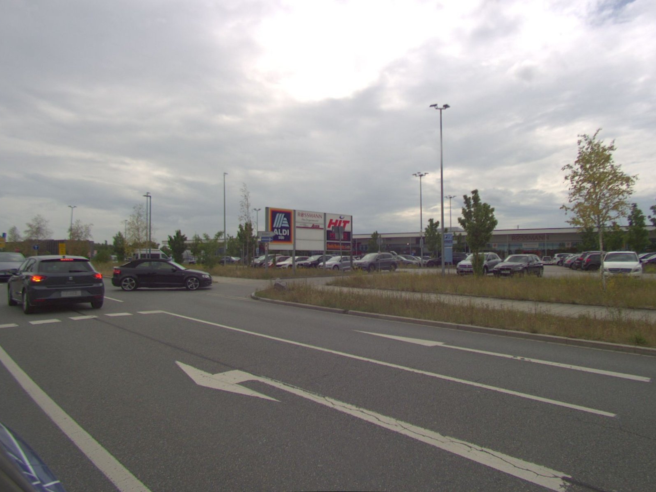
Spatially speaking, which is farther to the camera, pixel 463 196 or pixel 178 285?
pixel 463 196

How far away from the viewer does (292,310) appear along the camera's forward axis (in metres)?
12.0

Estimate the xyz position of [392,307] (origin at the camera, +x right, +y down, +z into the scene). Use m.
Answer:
(1.71, 1.57, 10.72)

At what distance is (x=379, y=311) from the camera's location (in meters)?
10.9

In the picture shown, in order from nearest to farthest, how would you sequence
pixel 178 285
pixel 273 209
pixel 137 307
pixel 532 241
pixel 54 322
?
1. pixel 54 322
2. pixel 137 307
3. pixel 178 285
4. pixel 273 209
5. pixel 532 241

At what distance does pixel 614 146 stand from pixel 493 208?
953cm

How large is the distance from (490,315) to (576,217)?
265 inches

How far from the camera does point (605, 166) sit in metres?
12.7

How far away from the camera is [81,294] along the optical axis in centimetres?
1082

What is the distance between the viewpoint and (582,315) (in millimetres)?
10048

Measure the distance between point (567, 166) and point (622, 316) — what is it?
6073mm

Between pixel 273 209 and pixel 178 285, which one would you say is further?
pixel 273 209

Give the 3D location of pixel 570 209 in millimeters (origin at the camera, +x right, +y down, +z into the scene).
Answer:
(8079, -1172, 13315)

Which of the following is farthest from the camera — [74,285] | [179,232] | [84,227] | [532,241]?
[532,241]

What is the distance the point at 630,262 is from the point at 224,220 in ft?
123

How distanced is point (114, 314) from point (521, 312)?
10.2 m

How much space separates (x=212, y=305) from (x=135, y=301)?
3025 millimetres

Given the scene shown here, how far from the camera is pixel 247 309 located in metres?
12.0

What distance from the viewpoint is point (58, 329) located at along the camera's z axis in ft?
27.1

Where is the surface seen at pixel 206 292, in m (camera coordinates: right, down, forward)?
(-5.29, 2.00, 18.13)

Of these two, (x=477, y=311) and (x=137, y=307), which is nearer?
(x=477, y=311)

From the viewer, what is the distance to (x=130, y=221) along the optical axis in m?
47.2

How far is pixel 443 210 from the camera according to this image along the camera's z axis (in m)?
25.1
